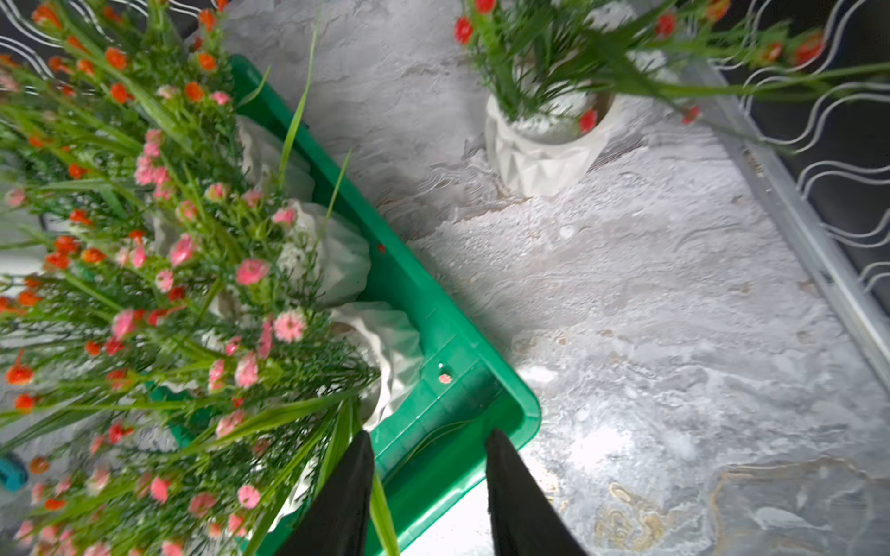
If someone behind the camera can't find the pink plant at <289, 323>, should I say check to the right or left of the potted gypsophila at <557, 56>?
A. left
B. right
A

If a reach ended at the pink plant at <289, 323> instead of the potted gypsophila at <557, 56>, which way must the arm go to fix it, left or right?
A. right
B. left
A

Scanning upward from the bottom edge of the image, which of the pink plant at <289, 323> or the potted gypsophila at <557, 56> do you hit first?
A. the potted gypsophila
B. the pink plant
B

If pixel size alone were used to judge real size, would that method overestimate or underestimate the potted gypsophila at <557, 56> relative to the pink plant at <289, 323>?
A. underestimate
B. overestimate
A

